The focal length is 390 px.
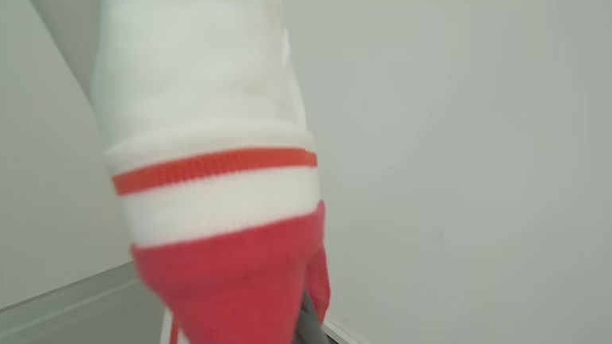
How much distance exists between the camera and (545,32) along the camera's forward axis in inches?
16.90

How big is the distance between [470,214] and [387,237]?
0.400ft

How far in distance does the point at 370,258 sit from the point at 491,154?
0.225 metres

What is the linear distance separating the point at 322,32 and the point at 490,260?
0.384 m

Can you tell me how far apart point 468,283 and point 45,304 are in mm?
719

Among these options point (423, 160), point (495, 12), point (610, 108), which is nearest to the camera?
point (610, 108)

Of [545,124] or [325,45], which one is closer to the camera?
[545,124]

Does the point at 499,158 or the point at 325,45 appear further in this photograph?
the point at 325,45

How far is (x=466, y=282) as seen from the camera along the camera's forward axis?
0.516 metres

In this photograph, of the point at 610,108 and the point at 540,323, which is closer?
the point at 610,108

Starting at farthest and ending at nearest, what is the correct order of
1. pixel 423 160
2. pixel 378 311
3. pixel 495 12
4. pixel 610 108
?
pixel 378 311, pixel 423 160, pixel 495 12, pixel 610 108

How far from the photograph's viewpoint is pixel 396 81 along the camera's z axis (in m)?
0.539

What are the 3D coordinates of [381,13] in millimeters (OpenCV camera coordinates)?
(96, -205, 544)

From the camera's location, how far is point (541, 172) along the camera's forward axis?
44.7cm

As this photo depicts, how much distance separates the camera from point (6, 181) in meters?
0.576

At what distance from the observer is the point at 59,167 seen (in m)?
0.625

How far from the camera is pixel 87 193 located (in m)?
0.662

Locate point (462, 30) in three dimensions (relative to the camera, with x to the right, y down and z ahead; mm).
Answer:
(178, -162, 488)

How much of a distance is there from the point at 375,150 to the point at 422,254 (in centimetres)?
15.9

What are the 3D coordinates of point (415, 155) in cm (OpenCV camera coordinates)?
(14.2, -2.0, 53.4)

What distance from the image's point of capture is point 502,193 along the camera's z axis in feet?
1.560

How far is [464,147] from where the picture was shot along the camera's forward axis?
49.6 centimetres

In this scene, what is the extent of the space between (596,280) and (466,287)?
5.50 inches
